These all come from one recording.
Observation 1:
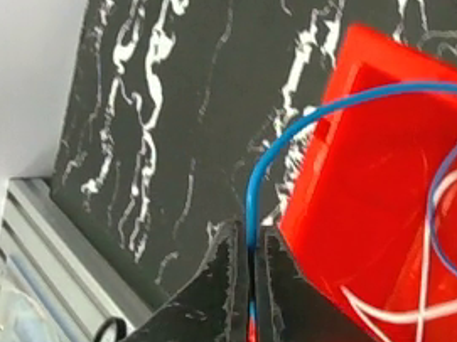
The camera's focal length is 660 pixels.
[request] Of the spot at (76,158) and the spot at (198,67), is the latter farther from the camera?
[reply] No
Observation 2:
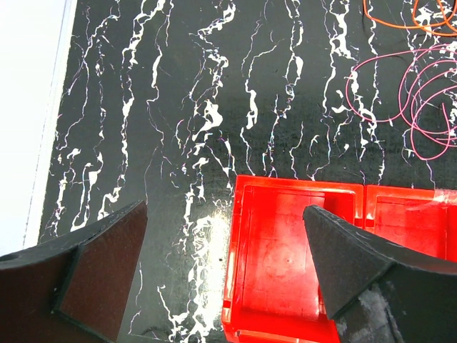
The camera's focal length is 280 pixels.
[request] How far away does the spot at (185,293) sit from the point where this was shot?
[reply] Approx. 347 millimeters
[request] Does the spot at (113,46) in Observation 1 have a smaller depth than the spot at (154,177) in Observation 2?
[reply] No
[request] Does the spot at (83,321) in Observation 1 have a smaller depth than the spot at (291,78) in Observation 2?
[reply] No
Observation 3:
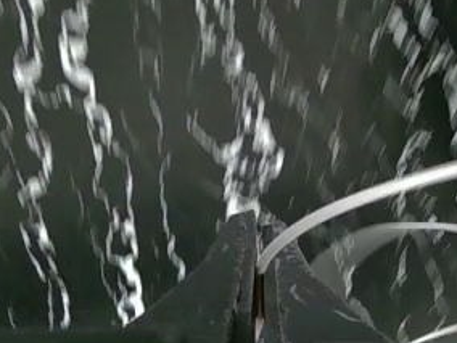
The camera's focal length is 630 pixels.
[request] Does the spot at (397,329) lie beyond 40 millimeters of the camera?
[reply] Yes
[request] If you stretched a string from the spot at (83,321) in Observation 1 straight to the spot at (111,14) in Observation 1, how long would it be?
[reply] Approx. 226 millimeters
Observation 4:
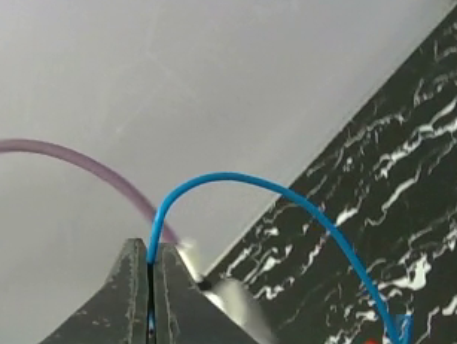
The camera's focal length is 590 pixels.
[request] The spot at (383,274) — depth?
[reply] Approx. 636 millimeters
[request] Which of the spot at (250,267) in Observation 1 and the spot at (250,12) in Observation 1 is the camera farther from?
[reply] The spot at (250,12) in Observation 1
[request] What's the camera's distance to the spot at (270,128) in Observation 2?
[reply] Approx. 356 millimeters
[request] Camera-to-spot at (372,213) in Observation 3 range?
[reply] Approx. 543 millimeters
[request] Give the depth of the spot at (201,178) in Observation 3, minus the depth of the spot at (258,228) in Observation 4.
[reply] -259 millimeters
